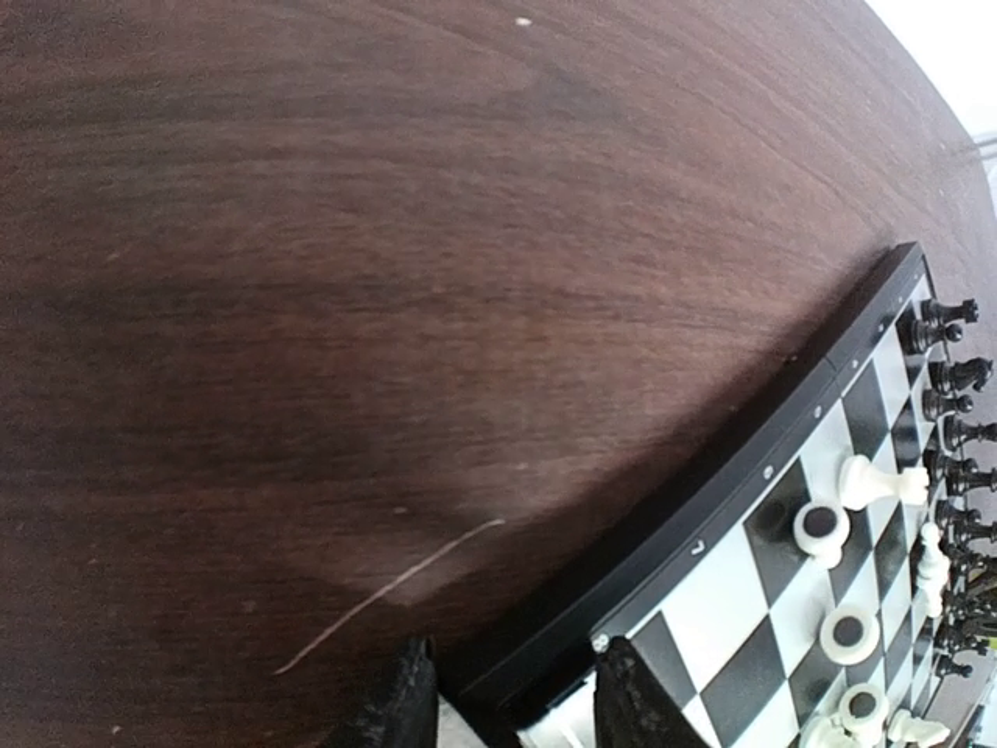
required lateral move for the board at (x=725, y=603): right
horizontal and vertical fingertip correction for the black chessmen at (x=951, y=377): 8.6 inches to the right and 0.3 inches up
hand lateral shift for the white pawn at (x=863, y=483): 4.5 inches to the right
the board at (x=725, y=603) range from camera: 4.6 inches
